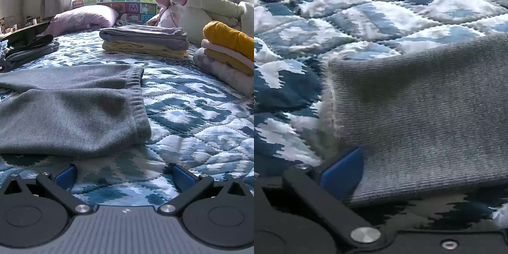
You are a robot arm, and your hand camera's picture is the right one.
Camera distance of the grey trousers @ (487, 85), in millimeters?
About 150 mm from the camera.

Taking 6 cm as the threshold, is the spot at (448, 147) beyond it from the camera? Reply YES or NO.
YES

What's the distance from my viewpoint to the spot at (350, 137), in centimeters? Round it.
The camera is 15 cm from the spot at (350, 137).

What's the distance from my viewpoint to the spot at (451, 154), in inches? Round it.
6 in.

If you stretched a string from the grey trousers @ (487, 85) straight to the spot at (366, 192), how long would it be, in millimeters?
Roughly 88 mm.

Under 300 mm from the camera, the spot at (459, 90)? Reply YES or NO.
YES

